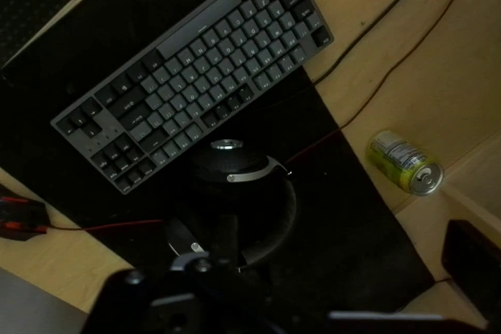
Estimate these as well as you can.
What would a ruler say the can is, lengthwise (mm)?
127
how wide the can is (mm)?
61
Which is farther out, the keyboard or the mat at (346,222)?
mat
